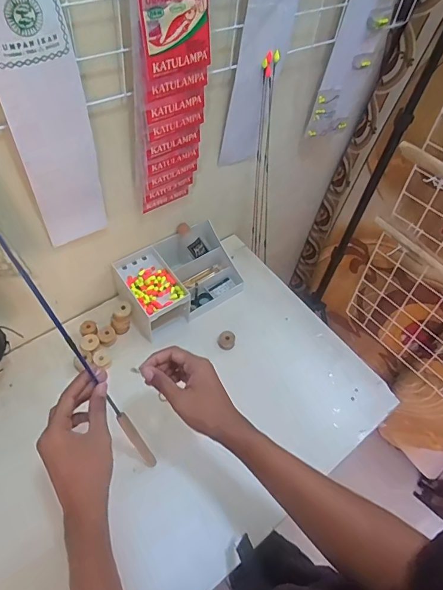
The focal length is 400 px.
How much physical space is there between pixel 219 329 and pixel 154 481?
11.68 inches

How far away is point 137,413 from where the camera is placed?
69.2cm

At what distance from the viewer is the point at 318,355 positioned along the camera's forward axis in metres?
0.81

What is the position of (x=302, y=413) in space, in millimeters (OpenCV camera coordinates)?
(150, 216, 781)

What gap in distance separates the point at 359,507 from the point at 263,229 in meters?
0.58

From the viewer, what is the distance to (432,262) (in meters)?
0.80

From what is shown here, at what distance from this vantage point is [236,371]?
31.90 inches

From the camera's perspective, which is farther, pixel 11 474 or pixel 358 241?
pixel 358 241

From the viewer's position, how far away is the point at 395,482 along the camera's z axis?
1367 mm

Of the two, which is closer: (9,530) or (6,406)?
(9,530)

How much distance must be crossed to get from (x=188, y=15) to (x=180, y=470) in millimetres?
656

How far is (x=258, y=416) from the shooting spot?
2.553ft

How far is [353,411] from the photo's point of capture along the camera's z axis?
0.76 meters

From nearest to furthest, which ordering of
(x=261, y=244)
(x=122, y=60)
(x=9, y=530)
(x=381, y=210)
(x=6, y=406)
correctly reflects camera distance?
(x=122, y=60), (x=9, y=530), (x=6, y=406), (x=261, y=244), (x=381, y=210)

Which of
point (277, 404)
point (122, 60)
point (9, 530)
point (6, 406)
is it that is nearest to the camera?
point (122, 60)

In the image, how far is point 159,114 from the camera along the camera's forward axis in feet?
1.75

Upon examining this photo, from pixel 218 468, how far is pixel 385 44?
0.88 meters

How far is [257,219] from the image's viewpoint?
0.86 meters

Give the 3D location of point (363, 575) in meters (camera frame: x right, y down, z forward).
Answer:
(0.125, 0.244, 0.387)

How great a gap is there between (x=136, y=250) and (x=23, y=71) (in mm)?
432

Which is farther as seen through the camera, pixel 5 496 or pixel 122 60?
pixel 5 496

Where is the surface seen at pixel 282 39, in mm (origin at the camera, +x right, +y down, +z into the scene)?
(97, -409, 594)

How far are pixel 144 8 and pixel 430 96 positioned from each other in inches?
20.59
